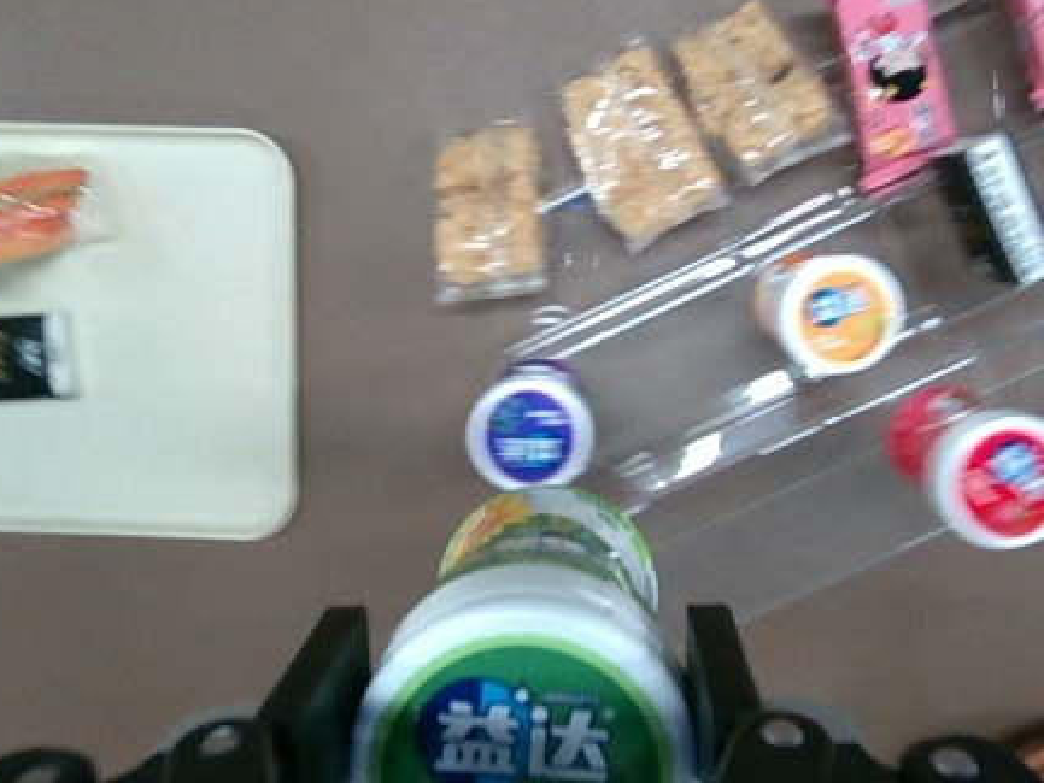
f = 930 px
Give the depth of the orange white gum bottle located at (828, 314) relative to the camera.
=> 17 inches
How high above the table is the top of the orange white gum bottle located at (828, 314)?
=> 7 inches
